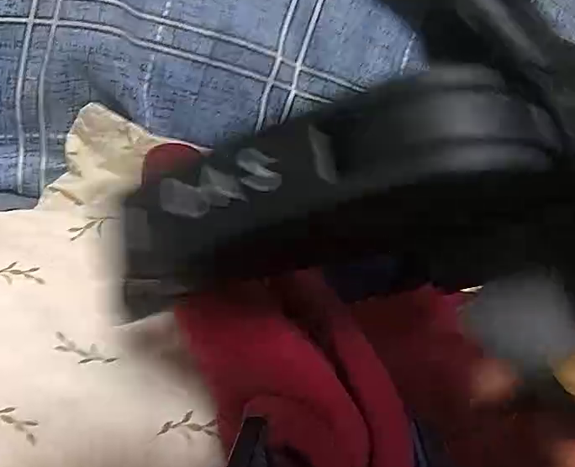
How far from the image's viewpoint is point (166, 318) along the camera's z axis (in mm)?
213

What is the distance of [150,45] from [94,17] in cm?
3.7

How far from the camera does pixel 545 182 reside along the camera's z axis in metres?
0.073

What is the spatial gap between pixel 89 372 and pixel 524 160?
0.164 metres

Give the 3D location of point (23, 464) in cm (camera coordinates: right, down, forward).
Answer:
(-8.5, 6.8, 13.7)

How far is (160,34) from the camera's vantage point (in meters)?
0.272

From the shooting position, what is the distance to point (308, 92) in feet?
1.007

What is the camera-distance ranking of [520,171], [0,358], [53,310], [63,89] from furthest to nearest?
1. [63,89]
2. [53,310]
3. [0,358]
4. [520,171]

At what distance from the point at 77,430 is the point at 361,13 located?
0.274m

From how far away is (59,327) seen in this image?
0.621 ft

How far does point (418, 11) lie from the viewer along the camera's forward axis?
0.320ft

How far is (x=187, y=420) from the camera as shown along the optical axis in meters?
0.176

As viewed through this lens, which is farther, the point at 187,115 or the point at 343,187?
the point at 187,115

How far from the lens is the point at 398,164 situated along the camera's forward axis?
0.075 meters

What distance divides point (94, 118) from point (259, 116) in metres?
0.096

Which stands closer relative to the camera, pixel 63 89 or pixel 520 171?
pixel 520 171

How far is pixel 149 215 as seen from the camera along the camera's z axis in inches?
3.98

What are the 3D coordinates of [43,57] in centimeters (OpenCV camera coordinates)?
(-13.6, -10.1, 25.6)

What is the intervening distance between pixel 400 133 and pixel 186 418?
0.458 feet

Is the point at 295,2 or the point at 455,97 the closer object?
the point at 455,97

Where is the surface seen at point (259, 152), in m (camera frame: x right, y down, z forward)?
(-0.005, -0.014, 0.091)

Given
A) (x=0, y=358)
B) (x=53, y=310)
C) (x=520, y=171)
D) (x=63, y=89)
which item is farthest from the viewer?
(x=63, y=89)
